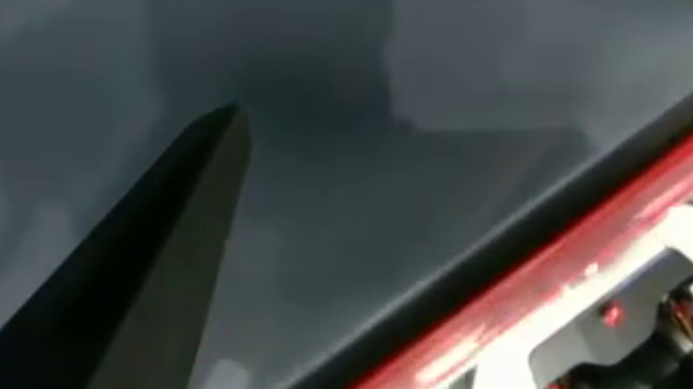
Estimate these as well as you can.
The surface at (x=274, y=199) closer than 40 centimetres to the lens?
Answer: yes
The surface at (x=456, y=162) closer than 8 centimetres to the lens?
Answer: no
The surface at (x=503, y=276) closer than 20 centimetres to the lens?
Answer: yes
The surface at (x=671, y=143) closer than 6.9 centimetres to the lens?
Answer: no
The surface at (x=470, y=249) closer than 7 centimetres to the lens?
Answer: no
